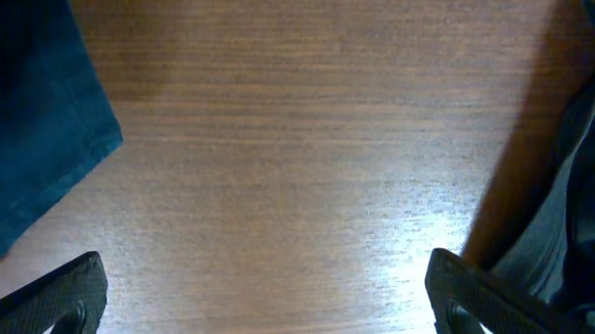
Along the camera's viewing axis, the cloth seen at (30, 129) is 12 centimeters out.
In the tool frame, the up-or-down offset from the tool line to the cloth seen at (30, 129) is 3 centimeters up.
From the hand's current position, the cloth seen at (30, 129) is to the left.
